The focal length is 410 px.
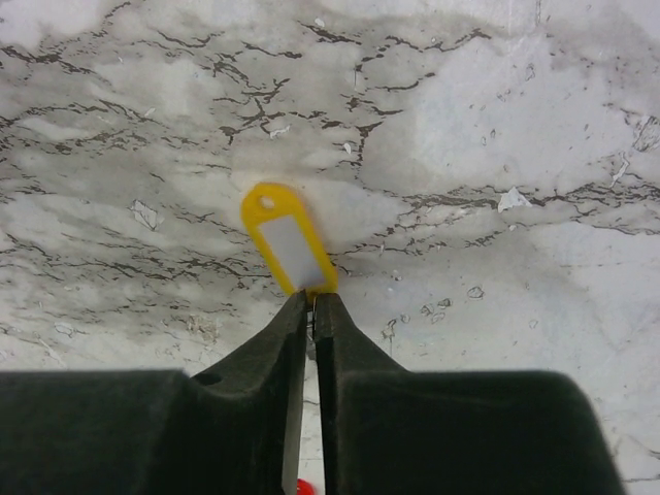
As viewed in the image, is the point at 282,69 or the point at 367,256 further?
the point at 367,256

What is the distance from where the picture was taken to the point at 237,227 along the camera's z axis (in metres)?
0.140

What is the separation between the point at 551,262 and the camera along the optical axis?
5.63 inches

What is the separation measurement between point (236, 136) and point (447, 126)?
0.064m

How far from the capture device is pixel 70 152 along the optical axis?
12.9cm

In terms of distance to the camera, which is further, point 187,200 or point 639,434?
point 639,434

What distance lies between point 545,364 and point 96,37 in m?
0.195

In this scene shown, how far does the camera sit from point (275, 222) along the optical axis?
13.6 centimetres

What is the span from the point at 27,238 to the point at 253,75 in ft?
0.336

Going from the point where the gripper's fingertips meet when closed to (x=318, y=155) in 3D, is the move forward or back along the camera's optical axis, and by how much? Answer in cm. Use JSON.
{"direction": "back", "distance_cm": 2.2}

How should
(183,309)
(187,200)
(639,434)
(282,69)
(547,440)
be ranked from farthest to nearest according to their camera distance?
(639,434) → (183,309) → (187,200) → (282,69) → (547,440)

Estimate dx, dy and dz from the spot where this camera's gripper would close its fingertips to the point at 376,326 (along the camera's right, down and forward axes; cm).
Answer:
(2.4, 1.2, 1.0)

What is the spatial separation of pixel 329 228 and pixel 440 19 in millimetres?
70

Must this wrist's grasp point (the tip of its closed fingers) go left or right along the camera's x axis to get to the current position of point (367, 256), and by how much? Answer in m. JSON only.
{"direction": "right", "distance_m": 0.019}

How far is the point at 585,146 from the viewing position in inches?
4.85

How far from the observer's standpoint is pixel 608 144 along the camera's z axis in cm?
12.3

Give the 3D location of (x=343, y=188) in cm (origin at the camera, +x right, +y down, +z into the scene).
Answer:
(0.4, -2.0, 13.2)

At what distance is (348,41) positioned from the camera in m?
0.111

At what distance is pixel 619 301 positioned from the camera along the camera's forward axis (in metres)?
0.151

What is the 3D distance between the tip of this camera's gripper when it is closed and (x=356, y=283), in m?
0.017

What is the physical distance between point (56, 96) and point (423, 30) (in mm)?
109

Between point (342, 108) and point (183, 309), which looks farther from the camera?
point (183, 309)

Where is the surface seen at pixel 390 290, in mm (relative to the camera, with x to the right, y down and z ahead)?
(22, 15, 151)

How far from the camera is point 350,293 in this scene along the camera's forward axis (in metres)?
0.152

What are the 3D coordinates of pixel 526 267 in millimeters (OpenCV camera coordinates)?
(70, 7, 145)

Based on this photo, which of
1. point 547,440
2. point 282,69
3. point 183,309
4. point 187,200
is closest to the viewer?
point 547,440

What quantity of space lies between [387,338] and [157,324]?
92 mm
